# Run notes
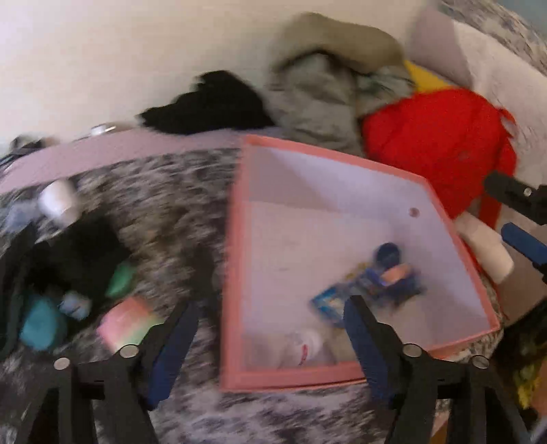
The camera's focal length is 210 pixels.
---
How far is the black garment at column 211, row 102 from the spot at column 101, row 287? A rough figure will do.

Around 40 cm

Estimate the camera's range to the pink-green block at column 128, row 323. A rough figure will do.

Around 19 cm

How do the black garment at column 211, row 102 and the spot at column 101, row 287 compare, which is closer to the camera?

The spot at column 101, row 287

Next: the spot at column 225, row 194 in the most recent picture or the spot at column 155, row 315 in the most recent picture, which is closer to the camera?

The spot at column 155, row 315 in the most recent picture

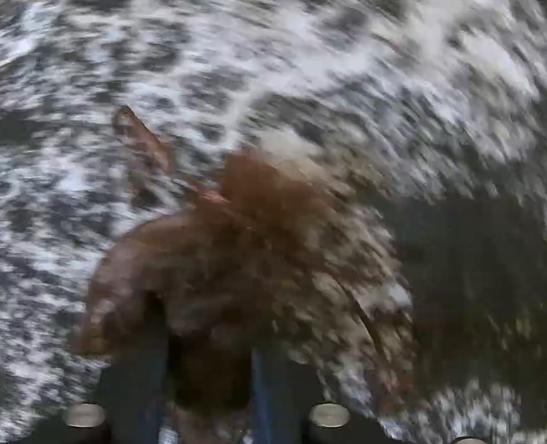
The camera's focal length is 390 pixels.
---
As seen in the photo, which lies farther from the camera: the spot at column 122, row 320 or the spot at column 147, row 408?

The spot at column 122, row 320

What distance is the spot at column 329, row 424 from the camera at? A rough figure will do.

Around 7 cm

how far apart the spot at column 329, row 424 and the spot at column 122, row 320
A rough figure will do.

Around 6 cm

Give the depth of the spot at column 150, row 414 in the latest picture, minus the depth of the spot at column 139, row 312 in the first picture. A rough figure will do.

-13 cm

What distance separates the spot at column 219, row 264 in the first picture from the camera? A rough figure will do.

Around 27 cm

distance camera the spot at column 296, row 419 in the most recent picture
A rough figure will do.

Around 8 cm

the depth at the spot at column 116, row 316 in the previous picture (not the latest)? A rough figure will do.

Around 19 cm

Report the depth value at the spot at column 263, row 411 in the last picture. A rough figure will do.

Around 8 cm

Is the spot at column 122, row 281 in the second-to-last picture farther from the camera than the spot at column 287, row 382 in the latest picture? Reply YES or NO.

YES

